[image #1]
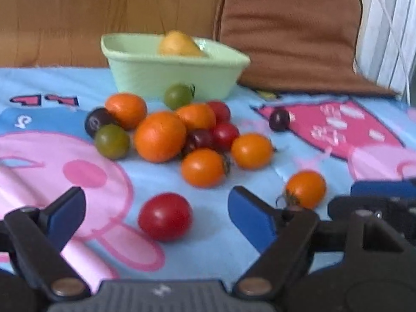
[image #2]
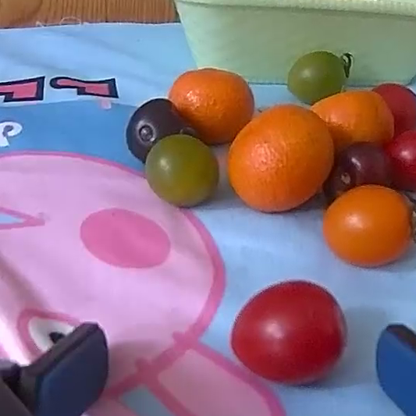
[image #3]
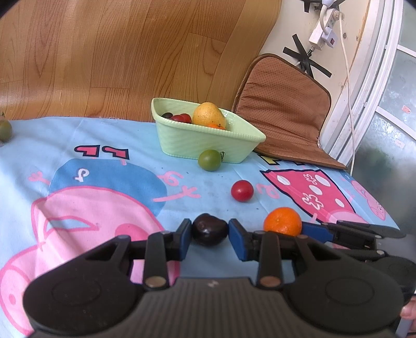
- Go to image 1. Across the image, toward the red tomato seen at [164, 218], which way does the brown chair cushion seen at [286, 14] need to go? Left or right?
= left
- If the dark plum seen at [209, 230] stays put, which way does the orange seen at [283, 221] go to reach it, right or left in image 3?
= left
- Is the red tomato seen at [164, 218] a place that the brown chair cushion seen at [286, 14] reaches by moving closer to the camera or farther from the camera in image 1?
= closer
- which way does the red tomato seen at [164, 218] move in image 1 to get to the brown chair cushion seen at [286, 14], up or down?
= up
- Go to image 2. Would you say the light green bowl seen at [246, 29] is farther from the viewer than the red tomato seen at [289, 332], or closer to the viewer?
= farther
